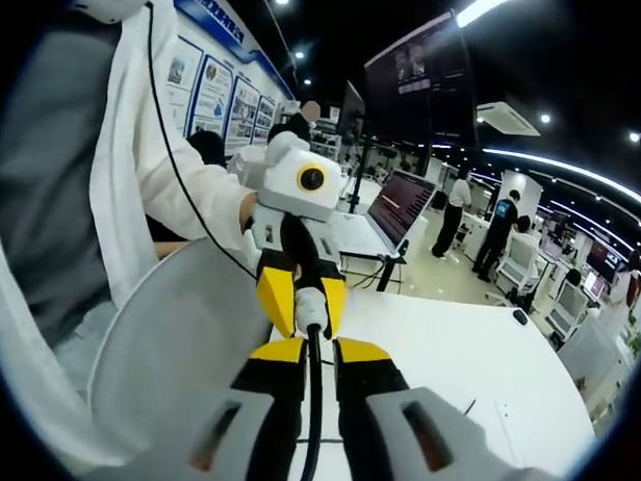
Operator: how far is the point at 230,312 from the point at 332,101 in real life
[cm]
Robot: ~490cm
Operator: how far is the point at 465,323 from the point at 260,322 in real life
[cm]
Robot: ~67cm
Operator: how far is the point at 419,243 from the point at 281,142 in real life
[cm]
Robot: ~221cm
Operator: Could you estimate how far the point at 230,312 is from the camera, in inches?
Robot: ~14in
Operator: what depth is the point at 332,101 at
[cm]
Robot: ~408cm
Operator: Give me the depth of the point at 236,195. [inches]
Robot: ~10in
